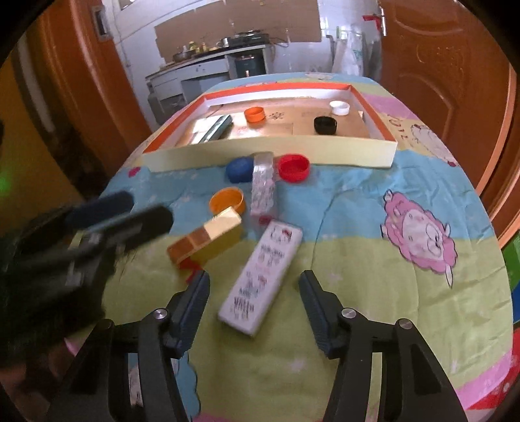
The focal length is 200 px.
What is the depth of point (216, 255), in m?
0.148
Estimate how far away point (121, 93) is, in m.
0.250
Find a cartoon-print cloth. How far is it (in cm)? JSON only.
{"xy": [401, 241], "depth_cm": 12.5}
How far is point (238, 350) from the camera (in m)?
0.102
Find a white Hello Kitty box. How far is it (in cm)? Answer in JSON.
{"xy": [246, 305], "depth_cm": 11.0}
